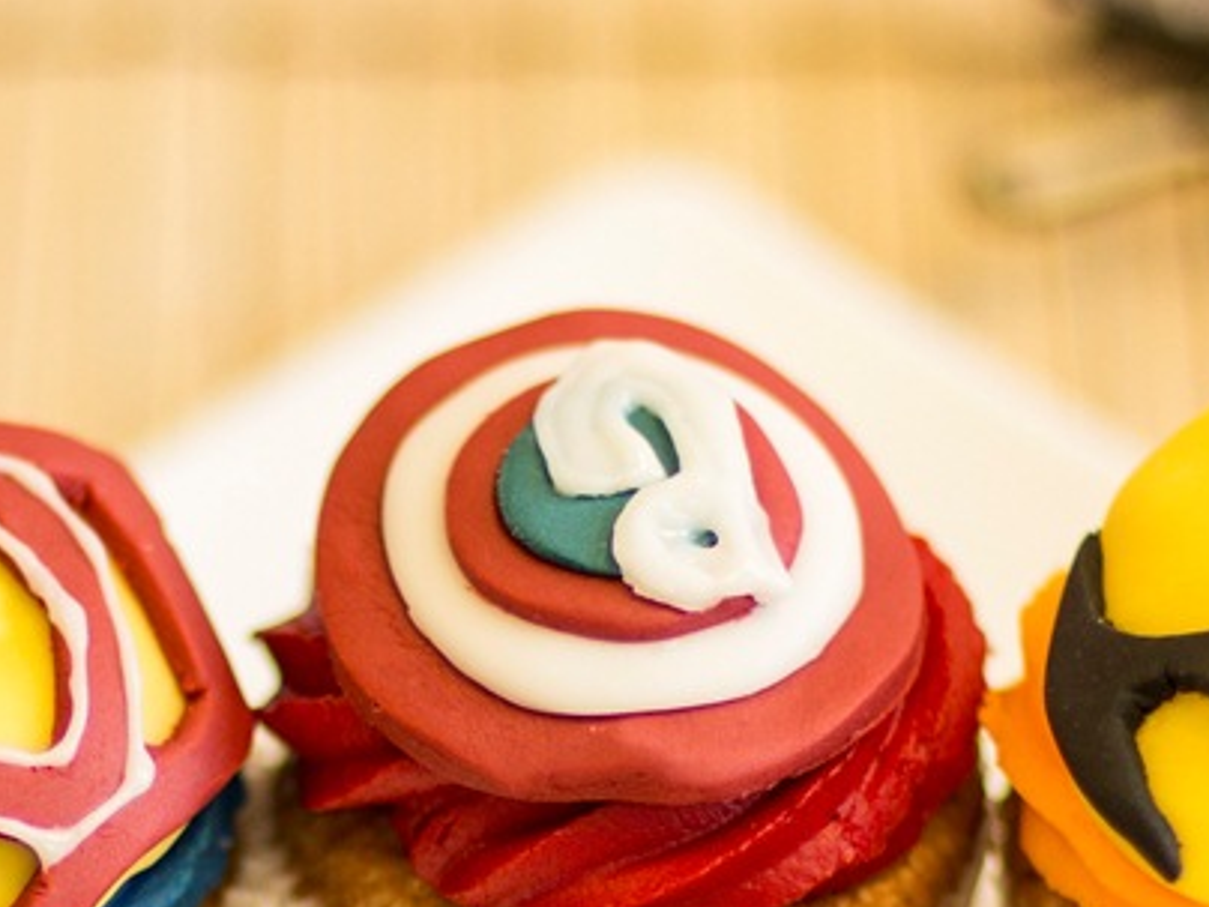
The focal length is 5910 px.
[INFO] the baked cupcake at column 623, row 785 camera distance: 0.50 m
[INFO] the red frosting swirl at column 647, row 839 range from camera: 0.51 m
